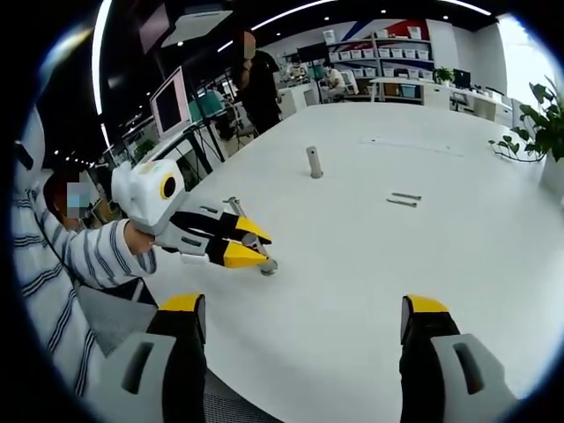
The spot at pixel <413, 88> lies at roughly 115.3 inches from the camera.
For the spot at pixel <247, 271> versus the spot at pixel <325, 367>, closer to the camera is the spot at pixel <325, 367>.
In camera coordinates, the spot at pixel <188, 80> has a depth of 49.6 inches.
